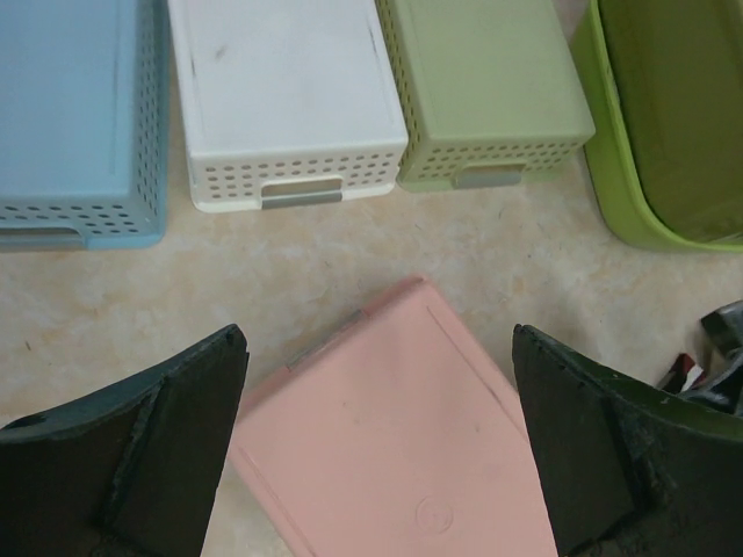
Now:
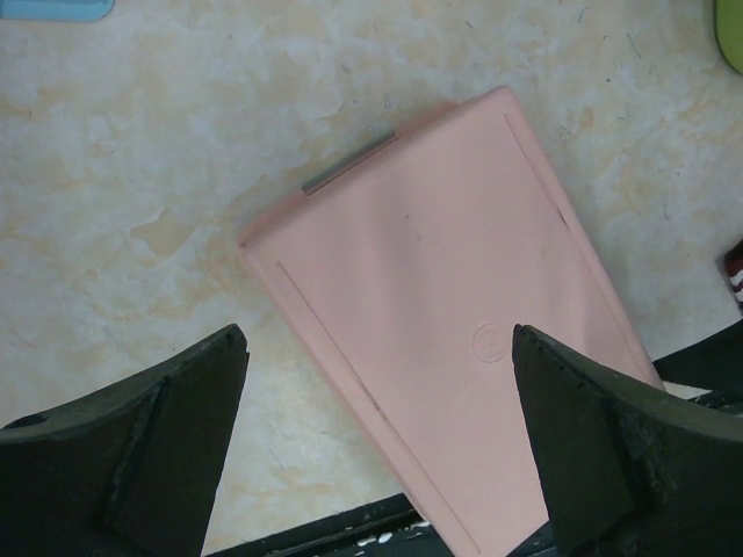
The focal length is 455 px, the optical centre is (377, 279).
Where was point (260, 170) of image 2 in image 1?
[264, 342]
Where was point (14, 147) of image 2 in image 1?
[79, 338]
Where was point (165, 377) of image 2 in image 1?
on the gripper
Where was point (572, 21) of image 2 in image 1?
[494, 218]
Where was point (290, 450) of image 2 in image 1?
out of view
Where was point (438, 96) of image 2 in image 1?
[399, 278]
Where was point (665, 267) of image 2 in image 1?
hidden
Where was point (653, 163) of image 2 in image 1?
[578, 314]
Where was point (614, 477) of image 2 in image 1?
on the gripper
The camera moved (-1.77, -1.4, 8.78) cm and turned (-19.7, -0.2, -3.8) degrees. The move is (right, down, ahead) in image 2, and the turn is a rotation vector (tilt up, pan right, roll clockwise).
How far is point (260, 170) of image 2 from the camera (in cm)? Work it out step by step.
Match in image 1: (264, 342)
Lens distortion: small
With the camera's turn undone = (264, 342) rotated by (19.7, 0.2, 3.8) degrees = (265, 176)
Disparity in y = 176 − 170 = 6 px, too small to triangulate
Estimated depth ≈ 32.5 cm
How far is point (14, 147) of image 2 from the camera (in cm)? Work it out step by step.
Match in image 1: (79, 338)
Lens distortion: small
With the camera's turn undone = (79, 338) rotated by (19.7, 0.2, 3.8) degrees = (77, 159)
Disparity in x = 77 − 14 = 63 px
Pixels from centre = 77 − 377 = -300 px
Depth = (focal length × move right − pixels from centre × move ahead) ÷ disparity = (455 × (-1.77) − (-300) × 8.78) ÷ 63 = (-805.35 − (-2634)) ÷ 63 = 1828.65 ÷ 63 = 29.0 cm
